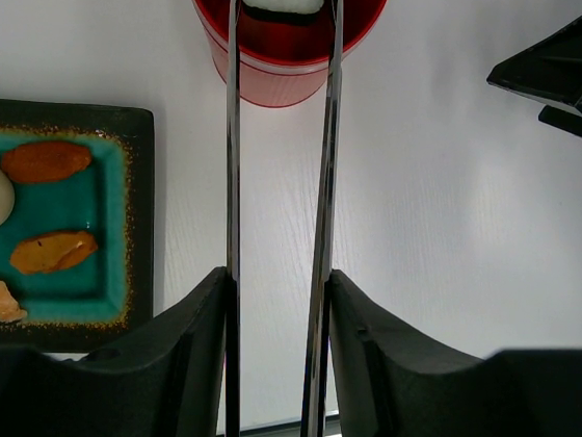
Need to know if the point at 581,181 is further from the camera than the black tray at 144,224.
yep
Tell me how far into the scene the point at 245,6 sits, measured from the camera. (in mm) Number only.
181
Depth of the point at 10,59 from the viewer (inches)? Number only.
12.7
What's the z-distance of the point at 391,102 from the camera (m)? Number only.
0.359
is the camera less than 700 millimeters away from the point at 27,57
yep
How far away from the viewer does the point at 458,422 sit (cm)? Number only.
4.7
